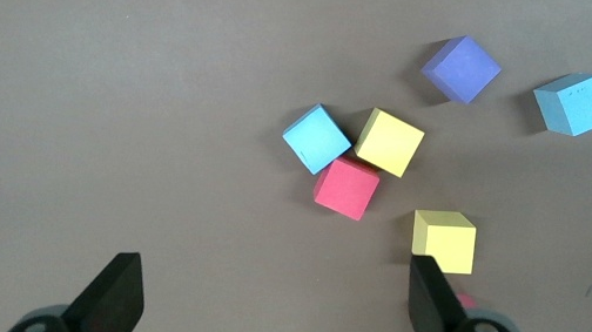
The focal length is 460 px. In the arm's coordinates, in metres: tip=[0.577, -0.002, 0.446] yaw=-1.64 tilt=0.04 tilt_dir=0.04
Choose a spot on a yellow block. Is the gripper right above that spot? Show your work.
Yellow block: pixel (388, 142)
Spot straight below the gripper: (298, 148)
Gap right in the picture: about 0.109 m
Gap up in the picture: about 0.007 m
Picture right, in the arm's axes = (cos(yaw), sin(yaw)) = (cos(-1.64), sin(-1.64)) = (-0.069, -0.998)
Picture up, in the arm's axes = (-sin(yaw), cos(yaw)) = (0.998, -0.069)
Move = gap right * picture right + gap up * picture up = 0.109 * (-0.069, -0.998) + 0.007 * (0.998, -0.069) = (-0.001, -0.109) m
New position = tip + move = (0.577, -0.002) + (-0.001, -0.109) = (0.576, -0.111) m
Length of the move = sqrt((-0.001)^2 + (-0.109)^2) = 0.109 m
Lined up (within 0.02 m)? 0.109 >= 0.02, so no
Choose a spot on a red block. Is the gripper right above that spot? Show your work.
Red block: pixel (345, 184)
Spot straight below the gripper: (298, 148)
Gap right in the picture: about 0.057 m
Gap up in the picture: about -0.045 m
Picture right, in the arm's axes = (cos(yaw), sin(yaw)) = (cos(-1.64), sin(-1.64)) = (-0.069, -0.998)
Picture up, in the arm's axes = (-sin(yaw), cos(yaw)) = (0.998, -0.069)
Move = gap right * picture right + gap up * picture up = 0.057 * (-0.069, -0.998) + (-0.045) * (0.998, -0.069) = (-0.049, -0.054) m
New position = tip + move = (0.577, -0.002) + (-0.049, -0.054) = (0.528, -0.056) m
Length of the move = sqrt((-0.049)^2 + (-0.054)^2) = 0.073 m
Lined up (within 0.02 m)? 0.073 >= 0.02, so no
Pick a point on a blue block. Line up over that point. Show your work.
Blue block: pixel (315, 136)
Spot straight below the gripper: (298, 148)
Gap right in the picture: about 0.021 m
Gap up in the picture: about 0.014 m
Picture right, in the arm's axes = (cos(yaw), sin(yaw)) = (cos(-1.64), sin(-1.64)) = (-0.069, -0.998)
Picture up, in the arm's axes = (-sin(yaw), cos(yaw)) = (0.998, -0.069)
Move = gap right * picture right + gap up * picture up = 0.021 * (-0.069, -0.998) + 0.014 * (0.998, -0.069) = (0.013, -0.022) m
New position = tip + move = (0.577, -0.002) + (0.013, -0.022) = (0.590, -0.024) m
Length of the move = sqrt(0.013^2 + (-0.022)^2) = 0.026 m
Lined up already (within 0.02 m)? 0.026 >= 0.02, so no
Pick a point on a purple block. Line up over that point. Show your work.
Purple block: pixel (461, 69)
Spot straight below the gripper: (298, 148)
Gap right in the picture: about 0.197 m
Gap up in the picture: about 0.093 m
Picture right, in the arm's axes = (cos(yaw), sin(yaw)) = (cos(-1.64), sin(-1.64)) = (-0.069, -0.998)
Picture up, in the arm's axes = (-sin(yaw), cos(yaw)) = (0.998, -0.069)
Move = gap right * picture right + gap up * picture up = 0.197 * (-0.069, -0.998) + 0.093 * (0.998, -0.069) = (0.079, -0.203) m
New position = tip + move = (0.577, -0.002) + (0.079, -0.203) = (0.656, -0.205) m
Length of the move = sqrt(0.079^2 + (-0.203)^2) = 0.218 m
Lined up already (within 0.02 m)? 0.218 >= 0.02, so no
